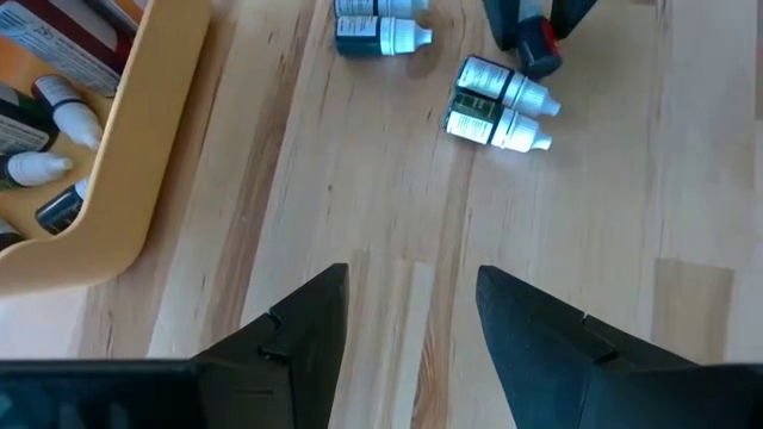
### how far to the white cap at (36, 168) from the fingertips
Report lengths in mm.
213 mm

